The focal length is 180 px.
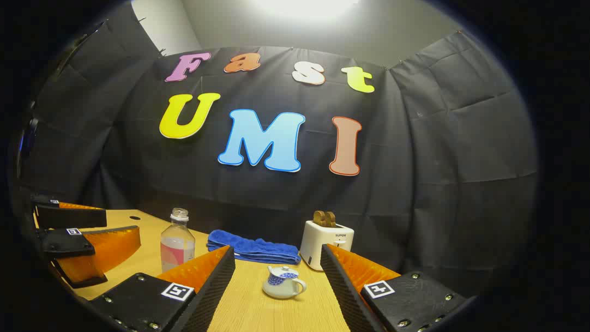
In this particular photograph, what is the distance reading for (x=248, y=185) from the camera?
2.229ft

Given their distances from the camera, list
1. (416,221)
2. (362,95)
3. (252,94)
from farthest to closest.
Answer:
1. (362,95)
2. (252,94)
3. (416,221)

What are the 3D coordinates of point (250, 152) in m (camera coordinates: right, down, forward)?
(-0.183, -0.065, 0.706)

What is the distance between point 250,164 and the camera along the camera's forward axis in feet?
2.286

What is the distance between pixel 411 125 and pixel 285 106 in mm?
682

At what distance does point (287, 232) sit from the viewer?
2.186ft

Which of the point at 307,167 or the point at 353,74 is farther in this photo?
the point at 353,74

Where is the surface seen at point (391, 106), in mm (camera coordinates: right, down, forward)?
(604, -415, 904)

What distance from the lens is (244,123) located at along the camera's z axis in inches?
29.15

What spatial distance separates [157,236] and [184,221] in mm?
411

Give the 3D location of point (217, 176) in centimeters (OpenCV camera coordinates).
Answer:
(-31.7, 4.7, 66.9)

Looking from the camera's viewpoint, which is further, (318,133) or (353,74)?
(353,74)

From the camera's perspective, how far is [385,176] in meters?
0.765

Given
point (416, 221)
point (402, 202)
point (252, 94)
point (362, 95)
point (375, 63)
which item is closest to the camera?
point (416, 221)

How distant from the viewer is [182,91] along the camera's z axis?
0.735 metres

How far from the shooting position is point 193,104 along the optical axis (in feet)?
2.406

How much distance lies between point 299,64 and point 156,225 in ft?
4.213

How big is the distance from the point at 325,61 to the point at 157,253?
4.741 ft

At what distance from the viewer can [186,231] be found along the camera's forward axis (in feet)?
0.700

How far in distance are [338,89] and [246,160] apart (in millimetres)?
696

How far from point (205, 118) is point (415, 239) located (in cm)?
110.1

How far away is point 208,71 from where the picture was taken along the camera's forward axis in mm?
814

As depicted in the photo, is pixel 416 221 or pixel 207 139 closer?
pixel 416 221
